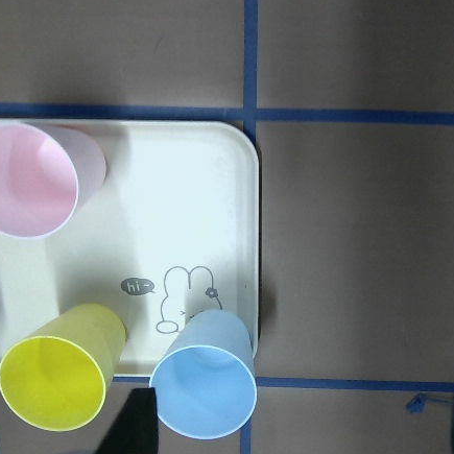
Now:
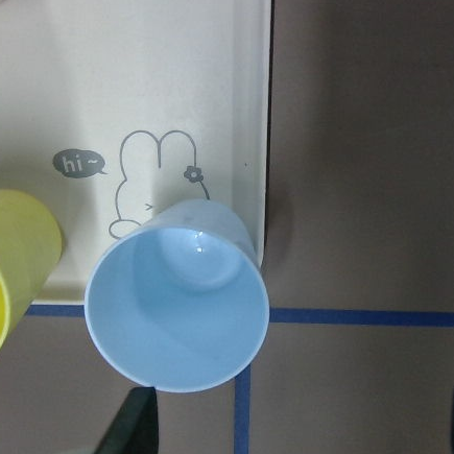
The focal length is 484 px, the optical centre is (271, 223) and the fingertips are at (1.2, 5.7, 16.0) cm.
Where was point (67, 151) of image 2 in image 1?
[130, 279]
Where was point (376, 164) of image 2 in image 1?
[331, 286]
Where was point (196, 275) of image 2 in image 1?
[214, 357]
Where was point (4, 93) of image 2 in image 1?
[91, 246]
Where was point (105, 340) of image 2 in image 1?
[160, 406]
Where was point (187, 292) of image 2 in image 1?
[208, 368]
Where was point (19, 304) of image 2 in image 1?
[107, 381]
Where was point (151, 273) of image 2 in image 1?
[185, 359]
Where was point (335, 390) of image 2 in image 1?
[310, 434]
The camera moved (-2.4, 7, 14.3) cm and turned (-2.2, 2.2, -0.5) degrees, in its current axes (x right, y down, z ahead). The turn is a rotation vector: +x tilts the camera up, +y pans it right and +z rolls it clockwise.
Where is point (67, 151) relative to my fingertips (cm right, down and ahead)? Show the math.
Same point in image 1: (130, 279)
Lens distortion: small
Without the rotation = (130, 279) rotated by (2.2, -2.2, 0.5) degrees = (110, 259)
Parallax in y = 259 - 151 = 108 px
Pixels from centre = 259 - 223 = 36 px
Depth = (focal length * move down - pixels from centre * move ahead) / parallax = (484 * 7 - 36 * 14.3) / 108 = (3388 - 514.8) / 108 = 2873.2 / 108 = 26.6 cm
Right of the camera = (x - centre x) * depth / focal length = (67 - 271) * 26.6 / 484 = -11.2 cm
Down from the camera = (y - centre y) * depth / focal length = (151 - 223) * 26.6 / 484 = -4.0 cm
Offset = (right, down, depth) - fingertips = (-11.2, -4.0, 26.6) - (1.2, 5.7, 16.0) = (-12.4, -9.7, 10.6) cm
If I closed now, would that point be between the fingertips? no
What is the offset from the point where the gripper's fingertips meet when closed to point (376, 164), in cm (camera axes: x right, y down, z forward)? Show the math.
Same point in image 1: (331, 286)
Lens distortion: small
Without the rotation = (331, 286) rotated by (2.2, -2.2, 0.5) degrees = (312, 267)
Parallax in y = 267 - 164 = 103 px
Pixels from centre = 267 - 223 = 44 px
Depth = (focal length * move down - pixels from centre * move ahead) / parallax = (484 * 7 - 44 * 14.3) / 103 = (3388 - 629.2) / 103 = 2758.8 / 103 = 26.8 cm
Right of the camera = (x - centre x) * depth / focal length = (376 - 271) * 26.8 / 484 = 5.8 cm
Down from the camera = (y - centre y) * depth / focal length = (164 - 223) * 26.8 / 484 = -3.3 cm
Offset = (right, down, depth) - fingertips = (5.8, -3.3, 26.8) - (1.2, 5.7, 16.0) = (4.6, -9.0, 10.8) cm
If I closed now, would that point be between the fingertips? no
